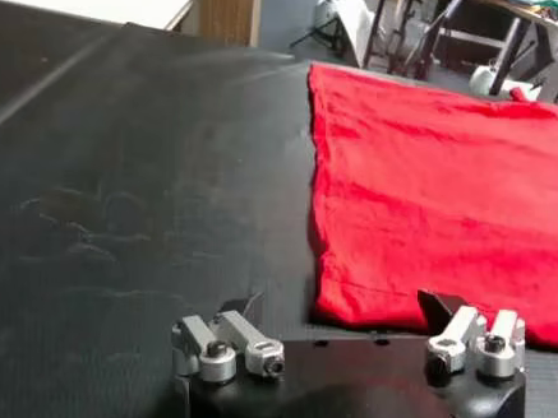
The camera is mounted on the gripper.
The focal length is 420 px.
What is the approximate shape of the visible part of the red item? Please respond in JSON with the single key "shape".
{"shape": "roughly rectangular"}
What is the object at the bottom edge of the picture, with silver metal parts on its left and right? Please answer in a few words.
A robotic gripper
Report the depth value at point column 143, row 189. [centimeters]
The distance between the camera and point column 143, row 189 comes out to 30.5 cm.
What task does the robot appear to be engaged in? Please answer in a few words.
Handling or folding fabric
